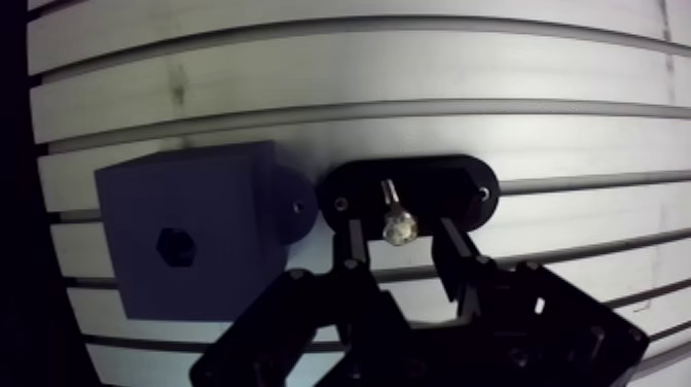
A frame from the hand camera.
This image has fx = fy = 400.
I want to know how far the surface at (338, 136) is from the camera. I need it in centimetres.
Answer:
22.1 cm.
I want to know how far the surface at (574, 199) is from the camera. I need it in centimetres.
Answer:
22.7 cm.
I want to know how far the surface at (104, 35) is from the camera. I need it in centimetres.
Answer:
20.7 cm.
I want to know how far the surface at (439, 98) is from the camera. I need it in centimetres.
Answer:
21.6 cm.
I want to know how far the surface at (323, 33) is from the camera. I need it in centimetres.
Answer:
20.9 cm.
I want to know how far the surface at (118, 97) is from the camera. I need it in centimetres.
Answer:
21.6 cm.
